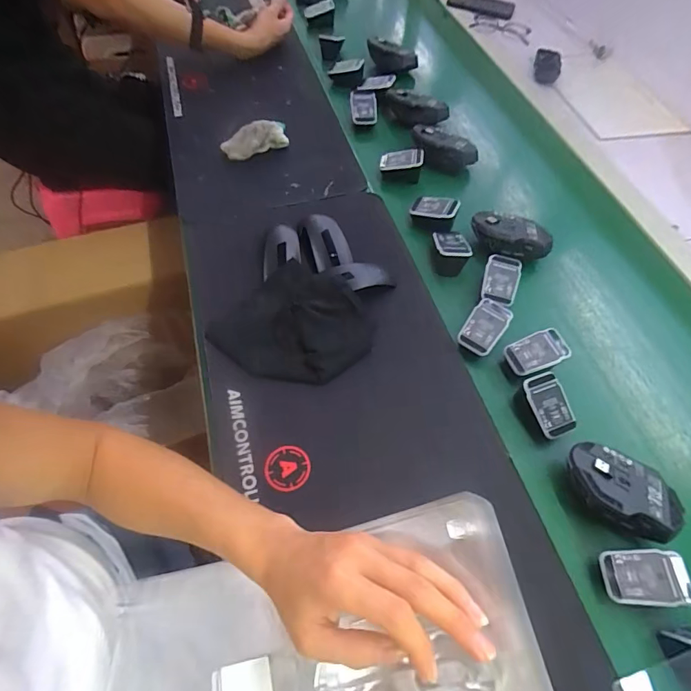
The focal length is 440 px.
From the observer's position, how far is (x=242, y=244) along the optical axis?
633 millimetres

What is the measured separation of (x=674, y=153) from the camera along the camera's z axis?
2.589 feet

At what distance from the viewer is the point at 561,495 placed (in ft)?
1.573

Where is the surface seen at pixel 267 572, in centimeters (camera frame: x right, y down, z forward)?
(-5.5, 16.1, 31.0)

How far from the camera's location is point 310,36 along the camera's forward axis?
39.84 inches

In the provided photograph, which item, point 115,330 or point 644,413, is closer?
point 644,413

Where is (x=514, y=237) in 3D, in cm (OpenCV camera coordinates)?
(23.4, -14.9, 60.1)

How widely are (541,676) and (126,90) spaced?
1.372m

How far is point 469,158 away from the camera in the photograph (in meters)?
0.725

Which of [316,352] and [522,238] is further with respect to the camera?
[522,238]

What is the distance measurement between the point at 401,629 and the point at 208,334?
41.2 cm

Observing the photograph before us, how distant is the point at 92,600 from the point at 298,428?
0.261 metres

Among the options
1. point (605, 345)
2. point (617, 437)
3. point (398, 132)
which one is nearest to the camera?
point (617, 437)

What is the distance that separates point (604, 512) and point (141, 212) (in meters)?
1.137

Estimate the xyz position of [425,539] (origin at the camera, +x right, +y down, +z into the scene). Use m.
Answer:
(0.057, 0.138, 0.309)

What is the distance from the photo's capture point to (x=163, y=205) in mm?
1079

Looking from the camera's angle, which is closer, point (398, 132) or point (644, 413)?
point (644, 413)

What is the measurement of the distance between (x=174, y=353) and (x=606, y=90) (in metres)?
1.115

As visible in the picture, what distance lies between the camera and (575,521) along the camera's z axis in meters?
0.464

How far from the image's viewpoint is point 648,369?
555 mm

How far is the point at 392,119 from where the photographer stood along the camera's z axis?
2.755 ft

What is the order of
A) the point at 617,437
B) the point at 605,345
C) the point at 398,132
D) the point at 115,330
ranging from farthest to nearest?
the point at 115,330 → the point at 398,132 → the point at 605,345 → the point at 617,437

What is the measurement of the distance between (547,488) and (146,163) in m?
1.068
